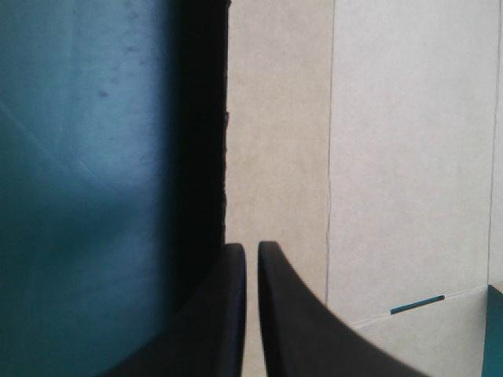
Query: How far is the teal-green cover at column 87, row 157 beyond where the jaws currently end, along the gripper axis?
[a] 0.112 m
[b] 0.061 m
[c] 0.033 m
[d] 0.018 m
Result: b
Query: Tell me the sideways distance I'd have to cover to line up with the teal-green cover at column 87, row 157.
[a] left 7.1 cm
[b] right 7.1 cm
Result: a
